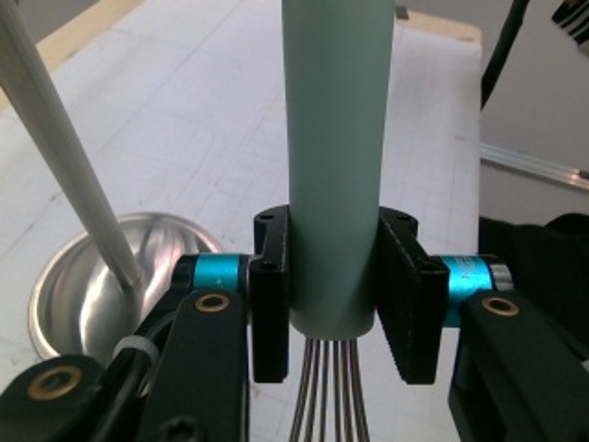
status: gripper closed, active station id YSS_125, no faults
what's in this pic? A black gripper is holding a whisk by its handle over a white surface, with a shiny metal bowl-shaped object off to the left.
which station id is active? YSS_125
Depth of the pale green handle near (x=332, y=157) from the viewer? Use millimeters. Answer in JSON. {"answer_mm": 86}
How much distance separates the camera from pixel (x=483, y=301)? Use millimeters. Answer in JSON. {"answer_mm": 71}
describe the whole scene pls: Two black jaws with bright blue fittings are clamped on a whisk's pale green handle, with its metal wires pointing down. To the left is a round, shiny metal piece with a grey rod running to it. Below is a whitish surface with faint lines and a wood-coloured edge, and there's grey background beyond it.
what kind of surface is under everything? a white tabletop or sheet
